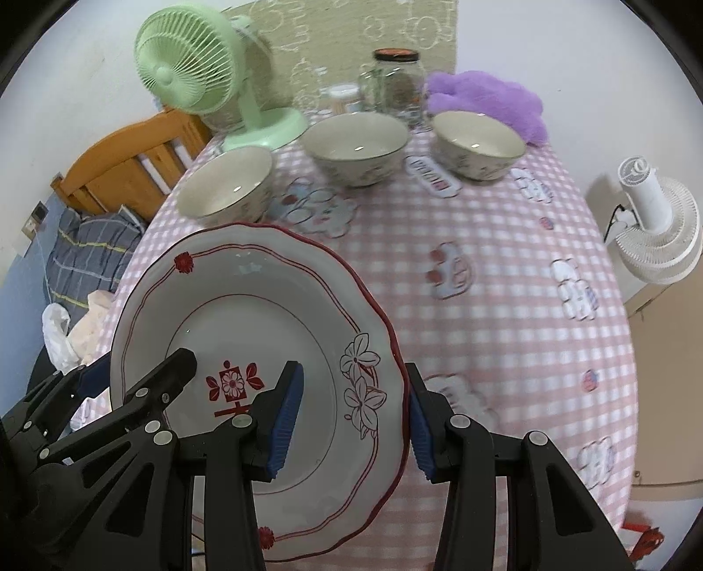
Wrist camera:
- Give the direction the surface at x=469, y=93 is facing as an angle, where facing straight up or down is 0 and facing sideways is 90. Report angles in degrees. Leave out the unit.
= 50
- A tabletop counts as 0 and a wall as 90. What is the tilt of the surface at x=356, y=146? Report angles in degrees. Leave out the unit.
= 48
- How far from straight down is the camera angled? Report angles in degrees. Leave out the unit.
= 30
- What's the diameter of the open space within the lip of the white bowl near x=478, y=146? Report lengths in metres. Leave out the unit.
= 0.11
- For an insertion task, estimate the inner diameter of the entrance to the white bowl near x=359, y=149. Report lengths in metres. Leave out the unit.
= 0.12
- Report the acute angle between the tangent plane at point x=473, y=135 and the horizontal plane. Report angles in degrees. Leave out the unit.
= 51
